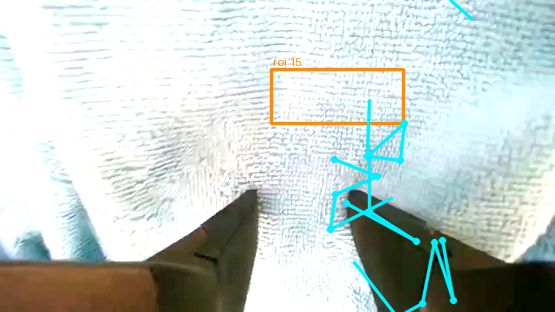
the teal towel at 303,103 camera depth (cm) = 9
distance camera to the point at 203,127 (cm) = 10
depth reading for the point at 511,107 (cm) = 8
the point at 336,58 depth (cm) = 9
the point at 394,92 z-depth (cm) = 9
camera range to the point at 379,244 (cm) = 8
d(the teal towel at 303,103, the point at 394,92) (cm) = 3
